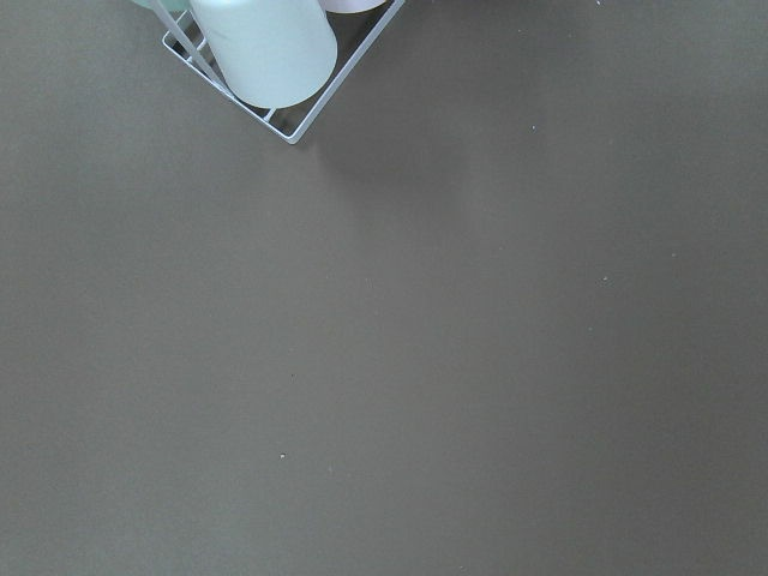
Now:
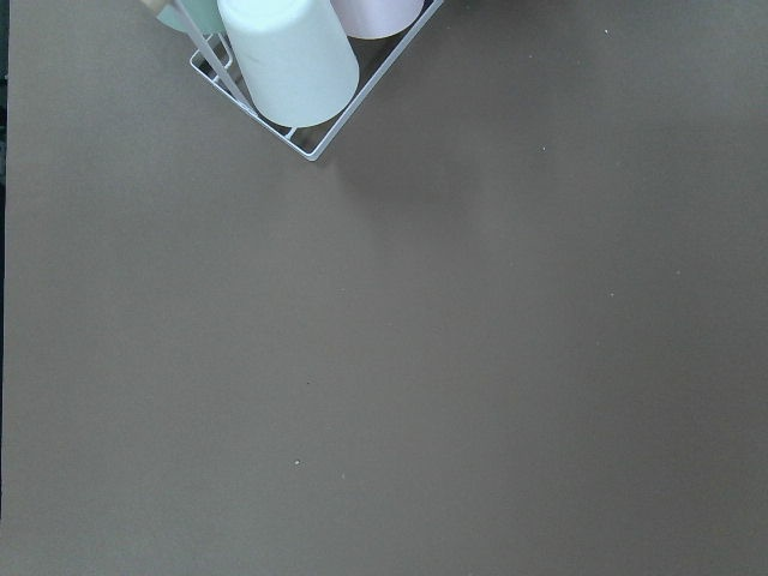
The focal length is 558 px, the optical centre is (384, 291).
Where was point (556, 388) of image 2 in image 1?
[548, 375]
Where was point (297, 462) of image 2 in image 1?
[283, 456]
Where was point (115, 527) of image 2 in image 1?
[99, 525]
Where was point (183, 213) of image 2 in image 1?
[159, 200]
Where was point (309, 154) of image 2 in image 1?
[289, 136]
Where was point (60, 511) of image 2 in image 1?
[42, 510]
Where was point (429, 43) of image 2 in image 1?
[412, 18]
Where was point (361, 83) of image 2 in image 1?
[341, 60]
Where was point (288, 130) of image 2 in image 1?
[266, 111]
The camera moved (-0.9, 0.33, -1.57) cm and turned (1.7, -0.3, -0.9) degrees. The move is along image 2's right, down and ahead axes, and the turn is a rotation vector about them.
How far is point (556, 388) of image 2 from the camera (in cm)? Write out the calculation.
Match in image 1: (548, 375)
Lens distortion: small
Without the rotation = (548, 375) rotated by (-1.7, 0.3, 0.9) degrees = (551, 395)
Parallax in y = 395 - 388 = 7 px, too small to triangulate
Estimated depth ~ 44.2 cm
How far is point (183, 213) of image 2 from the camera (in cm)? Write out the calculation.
Match in image 1: (159, 200)
Lens distortion: small
Without the rotation = (159, 200) rotated by (-1.7, 0.3, 0.9) degrees = (165, 214)
Parallax in x = 165 - 183 = -18 px
Pixels from centre = 165 - 384 = -219 px
Depth = (focal length * move right - pixels from centre * move ahead) / parallax = (558 * (-0.9) - (-219) * (-1.57)) / (-18) = (-502.2 - 343.83) / (-18) = -846.03 / (-18) = 47.0 cm
